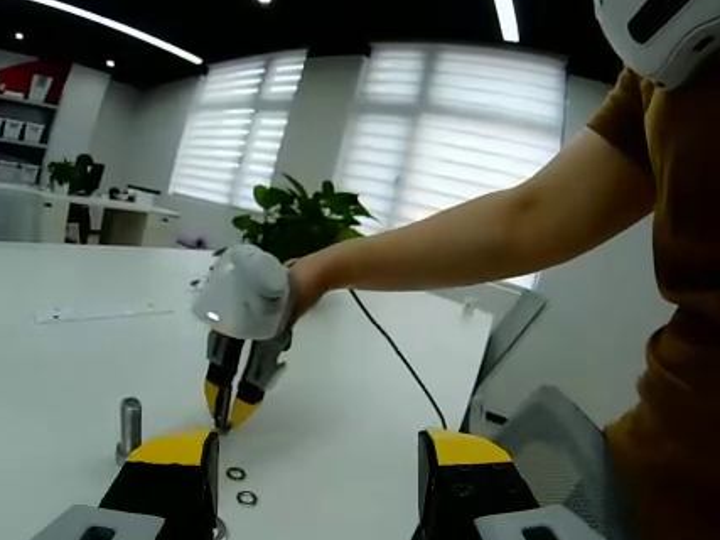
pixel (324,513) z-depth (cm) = 26.6
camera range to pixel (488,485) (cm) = 7.7
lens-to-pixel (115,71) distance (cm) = 376.7
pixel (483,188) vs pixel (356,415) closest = pixel (356,415)
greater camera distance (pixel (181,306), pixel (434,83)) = pixel (434,83)
